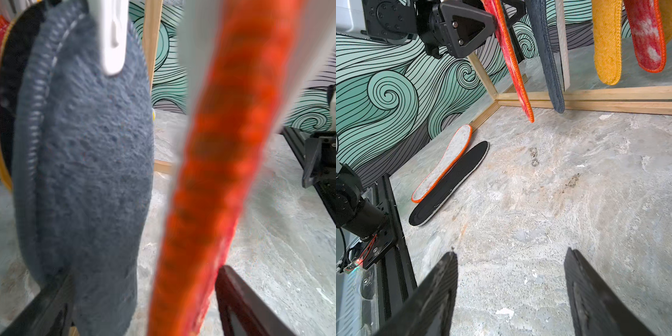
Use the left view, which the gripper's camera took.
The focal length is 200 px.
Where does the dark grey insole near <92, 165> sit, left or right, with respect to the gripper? Left.
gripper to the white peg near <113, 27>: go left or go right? Left.
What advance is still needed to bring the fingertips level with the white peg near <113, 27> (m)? 0.022 meters.
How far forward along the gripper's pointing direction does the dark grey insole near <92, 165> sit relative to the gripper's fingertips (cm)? 1.1 centimeters.
